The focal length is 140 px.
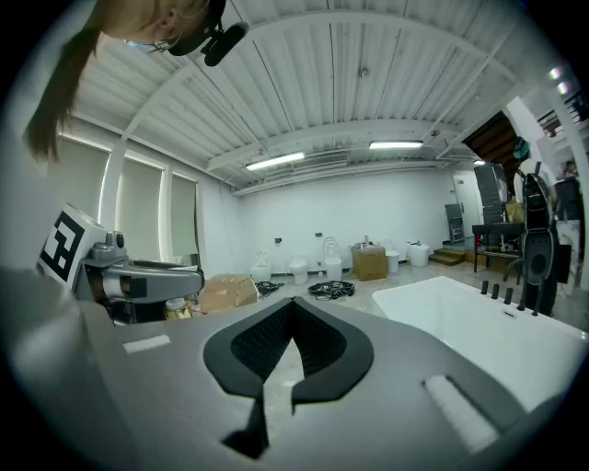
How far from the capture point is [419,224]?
299.3 centimetres

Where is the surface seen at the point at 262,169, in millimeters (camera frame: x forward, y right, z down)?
(3272, -838, -1482)

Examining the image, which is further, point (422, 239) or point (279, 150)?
point (422, 239)

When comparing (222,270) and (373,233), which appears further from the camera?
(373,233)

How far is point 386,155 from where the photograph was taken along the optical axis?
2941mm

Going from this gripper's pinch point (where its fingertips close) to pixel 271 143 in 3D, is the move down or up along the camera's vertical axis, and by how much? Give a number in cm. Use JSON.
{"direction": "up", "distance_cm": 152.3}

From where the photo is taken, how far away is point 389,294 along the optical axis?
920 mm

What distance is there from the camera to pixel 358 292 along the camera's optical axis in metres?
2.099

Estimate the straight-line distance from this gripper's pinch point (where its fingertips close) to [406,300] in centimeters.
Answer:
126.9

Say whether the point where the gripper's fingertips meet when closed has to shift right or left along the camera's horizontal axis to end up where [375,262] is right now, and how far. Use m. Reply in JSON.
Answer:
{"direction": "right", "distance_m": 1.566}

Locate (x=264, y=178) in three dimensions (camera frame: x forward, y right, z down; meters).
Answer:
(3.682, -0.879, -1.390)

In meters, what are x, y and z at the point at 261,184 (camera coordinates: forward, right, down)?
(3.351, -0.866, -1.122)

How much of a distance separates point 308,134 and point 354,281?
112.28 inches

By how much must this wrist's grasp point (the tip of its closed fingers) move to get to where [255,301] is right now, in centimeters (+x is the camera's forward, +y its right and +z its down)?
(145.9, -49.7, 83.4)

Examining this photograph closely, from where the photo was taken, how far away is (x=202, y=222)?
8.391 ft

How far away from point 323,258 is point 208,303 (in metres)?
2.760

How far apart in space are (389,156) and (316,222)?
263.4cm

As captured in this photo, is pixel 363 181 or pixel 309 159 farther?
pixel 363 181

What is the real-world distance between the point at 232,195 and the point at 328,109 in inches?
121.95

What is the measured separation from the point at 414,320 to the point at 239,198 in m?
4.427

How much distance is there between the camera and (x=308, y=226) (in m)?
3.577

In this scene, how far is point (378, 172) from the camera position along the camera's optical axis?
3.167 metres

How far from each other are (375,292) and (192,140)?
3231mm

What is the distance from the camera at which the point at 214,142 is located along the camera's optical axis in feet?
6.622

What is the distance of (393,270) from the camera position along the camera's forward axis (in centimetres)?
262.8
